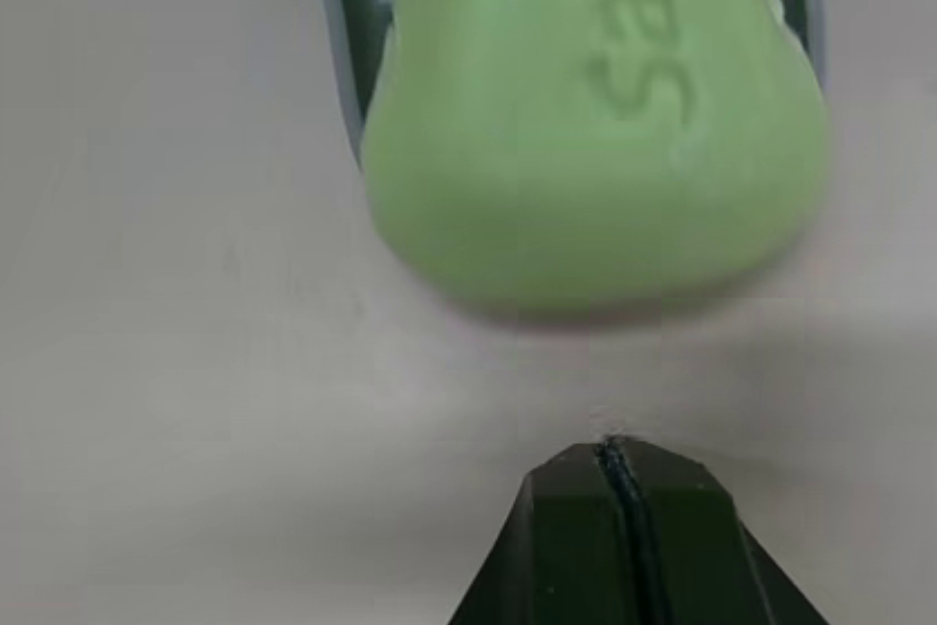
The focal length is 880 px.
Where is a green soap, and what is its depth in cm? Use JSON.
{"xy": [595, 131], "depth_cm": 8.0}
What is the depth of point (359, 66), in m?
0.10
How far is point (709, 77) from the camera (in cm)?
8.2
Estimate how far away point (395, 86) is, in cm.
8.8
